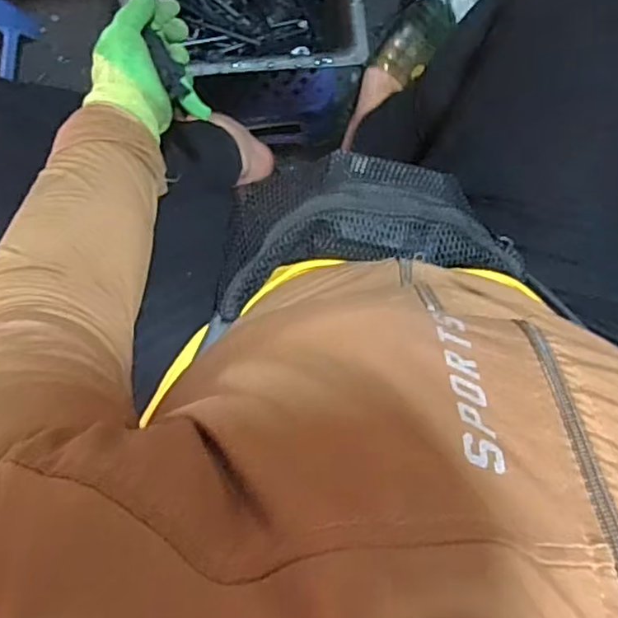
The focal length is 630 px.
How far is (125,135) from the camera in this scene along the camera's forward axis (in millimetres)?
447

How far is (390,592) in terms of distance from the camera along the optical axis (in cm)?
14.1

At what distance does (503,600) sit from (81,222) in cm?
31.0

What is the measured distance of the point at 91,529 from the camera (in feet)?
0.465

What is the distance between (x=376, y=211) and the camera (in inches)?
14.92

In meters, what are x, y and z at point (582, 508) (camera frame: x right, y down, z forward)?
(0.074, 0.051, 0.182)

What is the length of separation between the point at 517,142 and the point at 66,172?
0.331 meters

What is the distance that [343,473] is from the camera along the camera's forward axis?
0.529 ft

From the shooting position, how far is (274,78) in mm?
798

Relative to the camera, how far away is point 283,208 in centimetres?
40.7

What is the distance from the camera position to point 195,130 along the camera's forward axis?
0.675m

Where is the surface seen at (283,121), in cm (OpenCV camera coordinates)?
(-3.6, -26.4, 83.0)

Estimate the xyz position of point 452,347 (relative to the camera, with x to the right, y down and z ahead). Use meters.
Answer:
(0.051, 0.011, 0.229)

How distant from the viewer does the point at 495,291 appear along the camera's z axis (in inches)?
14.86
